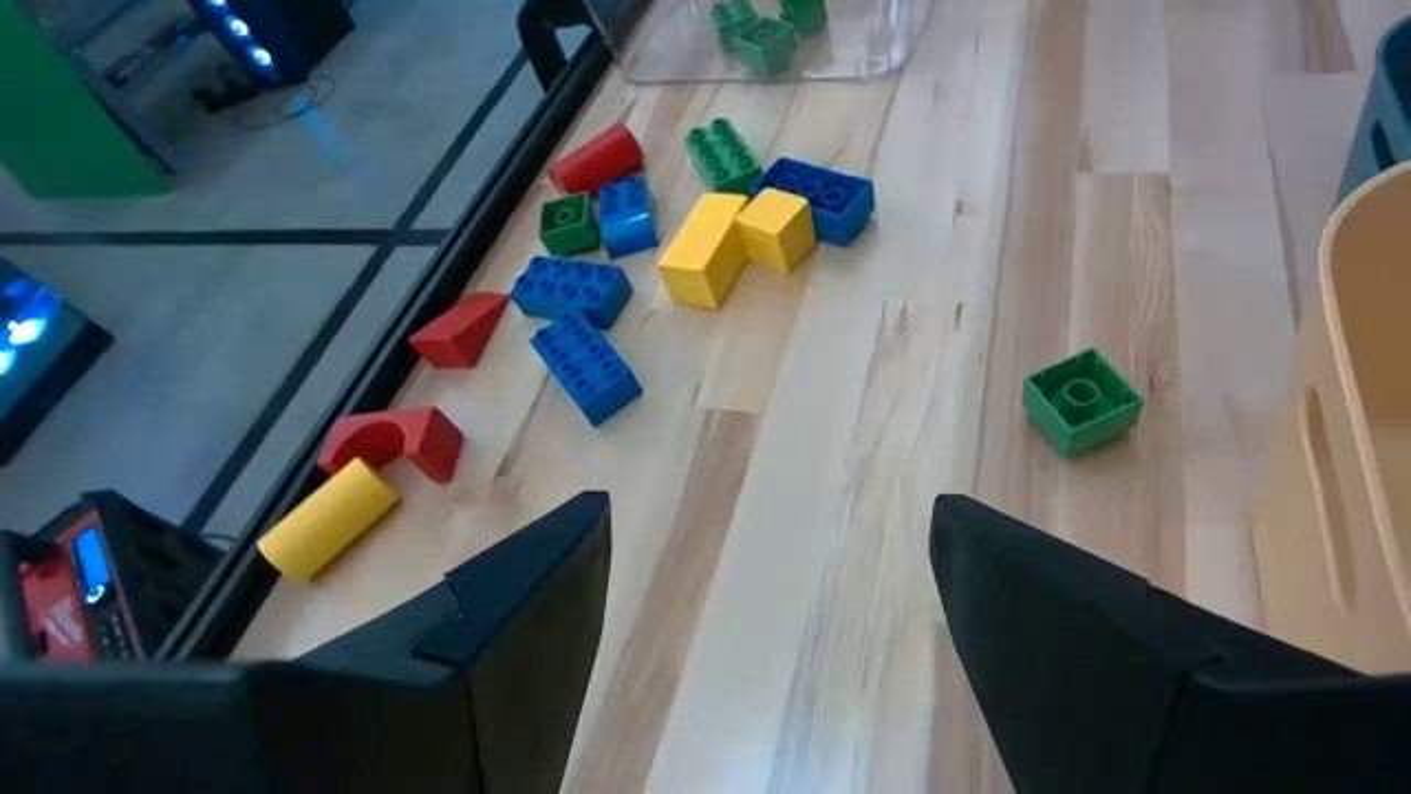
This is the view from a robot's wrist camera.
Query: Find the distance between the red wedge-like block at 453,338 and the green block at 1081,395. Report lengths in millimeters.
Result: 319mm
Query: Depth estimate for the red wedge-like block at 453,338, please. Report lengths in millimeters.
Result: 402mm
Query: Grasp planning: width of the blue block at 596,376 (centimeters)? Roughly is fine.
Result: 3cm
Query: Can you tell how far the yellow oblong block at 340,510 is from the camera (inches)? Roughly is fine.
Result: 14in
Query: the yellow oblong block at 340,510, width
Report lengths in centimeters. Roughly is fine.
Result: 3cm
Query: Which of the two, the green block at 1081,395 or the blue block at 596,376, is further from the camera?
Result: the blue block
